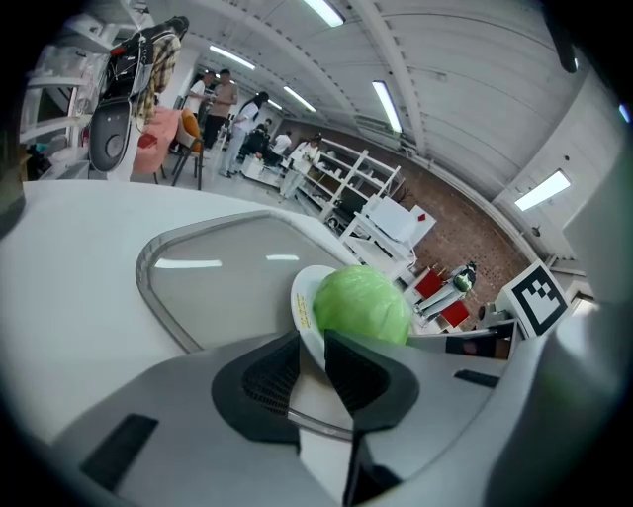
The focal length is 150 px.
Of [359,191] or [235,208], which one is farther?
[359,191]

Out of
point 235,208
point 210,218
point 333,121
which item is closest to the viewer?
point 210,218

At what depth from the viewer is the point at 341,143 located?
4001 mm

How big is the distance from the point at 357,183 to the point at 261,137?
3.22 meters

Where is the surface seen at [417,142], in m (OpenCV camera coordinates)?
(2.081, -2.326, 2.286)

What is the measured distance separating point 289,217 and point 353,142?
16.243 ft

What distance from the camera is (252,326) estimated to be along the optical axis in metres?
0.10

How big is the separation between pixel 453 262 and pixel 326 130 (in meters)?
5.46

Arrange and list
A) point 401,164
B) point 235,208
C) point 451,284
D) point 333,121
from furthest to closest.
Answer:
1. point 333,121
2. point 401,164
3. point 451,284
4. point 235,208

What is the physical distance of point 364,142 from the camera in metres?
3.61

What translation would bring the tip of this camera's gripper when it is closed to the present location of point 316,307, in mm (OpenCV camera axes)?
(-9, -3, 28)

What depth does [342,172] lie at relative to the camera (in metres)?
3.78

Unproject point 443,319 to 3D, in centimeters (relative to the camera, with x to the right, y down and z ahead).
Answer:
(250.2, 127.2, 228.7)

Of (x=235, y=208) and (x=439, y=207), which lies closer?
(x=235, y=208)

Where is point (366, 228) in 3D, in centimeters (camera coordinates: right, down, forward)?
(39.6, -21.3, 114.6)

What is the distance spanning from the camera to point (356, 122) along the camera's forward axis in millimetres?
3077

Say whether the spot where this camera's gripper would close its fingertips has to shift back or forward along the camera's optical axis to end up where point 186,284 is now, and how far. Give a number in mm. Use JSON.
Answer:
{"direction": "back", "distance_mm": 21}

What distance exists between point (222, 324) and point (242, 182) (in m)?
3.15

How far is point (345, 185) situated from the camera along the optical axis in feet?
11.39

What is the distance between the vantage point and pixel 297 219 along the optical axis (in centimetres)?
33.8

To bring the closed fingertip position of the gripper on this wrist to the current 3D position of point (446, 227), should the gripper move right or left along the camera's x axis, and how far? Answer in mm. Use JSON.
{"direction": "right", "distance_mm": 2765}

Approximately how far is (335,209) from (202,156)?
2675 millimetres

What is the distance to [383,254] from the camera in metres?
1.48

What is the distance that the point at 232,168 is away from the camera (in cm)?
239.0

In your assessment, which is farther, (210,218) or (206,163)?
(206,163)

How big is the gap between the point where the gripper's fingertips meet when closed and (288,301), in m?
0.05

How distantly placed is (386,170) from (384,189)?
46.1cm
